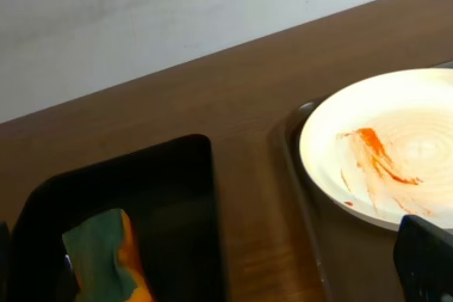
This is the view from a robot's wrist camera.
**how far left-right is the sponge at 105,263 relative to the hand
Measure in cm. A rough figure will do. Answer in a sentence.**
The sideways correction needed to align the end effector with the sponge at 105,263 is 8 cm left.

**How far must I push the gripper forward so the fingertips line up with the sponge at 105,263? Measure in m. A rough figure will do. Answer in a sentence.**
Measured along the approach axis, the fingertips are short of the sponge at 105,263 by 0.14 m.

